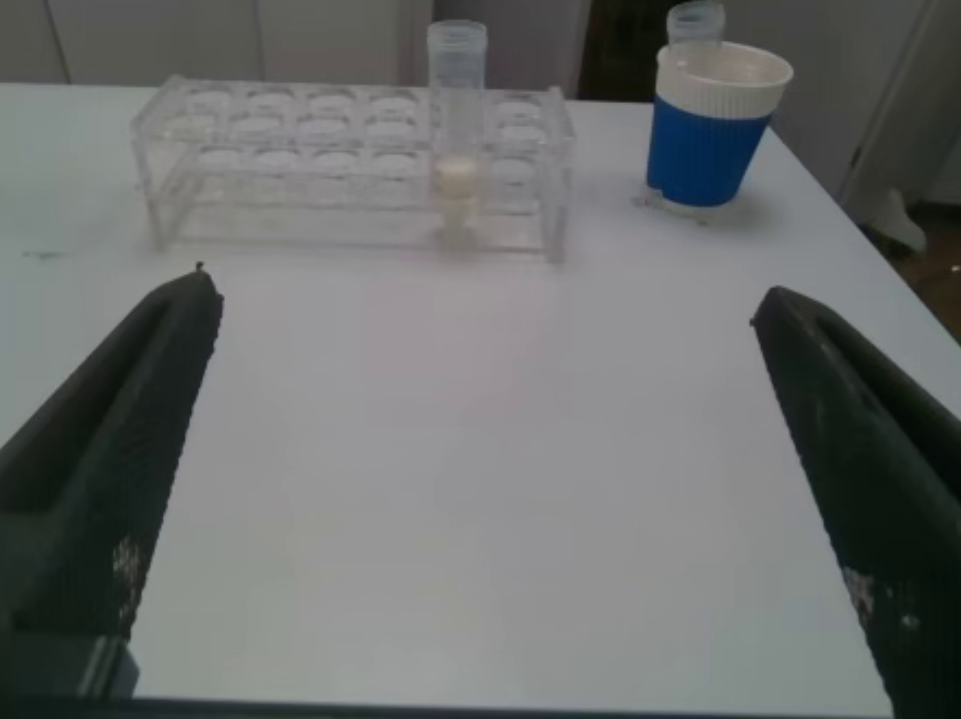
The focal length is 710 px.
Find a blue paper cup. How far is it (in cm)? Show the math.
Pixel: (722, 94)
Edges: (711, 210), (727, 43)
Size in the image = √((727 - 711)² + (210 - 43)²) = 168 px
True size ≈ 10.1 cm
Depth = focal length · true size / size in the image = 710 · 10.1 / 168 = 42.7 cm
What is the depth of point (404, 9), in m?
1.036
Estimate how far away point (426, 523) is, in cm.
27.4
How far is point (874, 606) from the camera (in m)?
0.086
